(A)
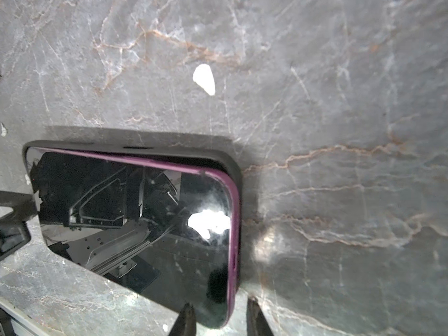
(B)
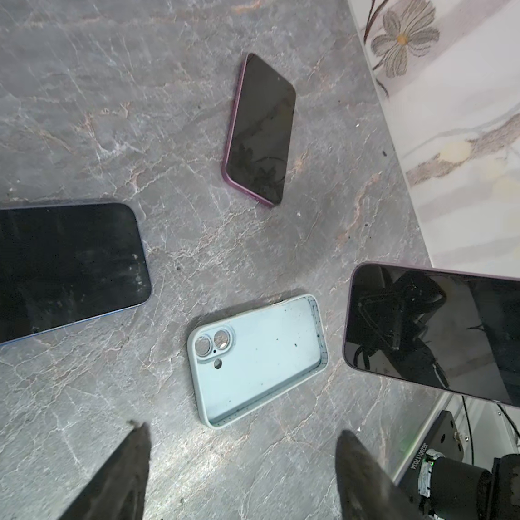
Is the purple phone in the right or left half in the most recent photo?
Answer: right
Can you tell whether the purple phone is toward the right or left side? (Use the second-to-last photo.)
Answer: left
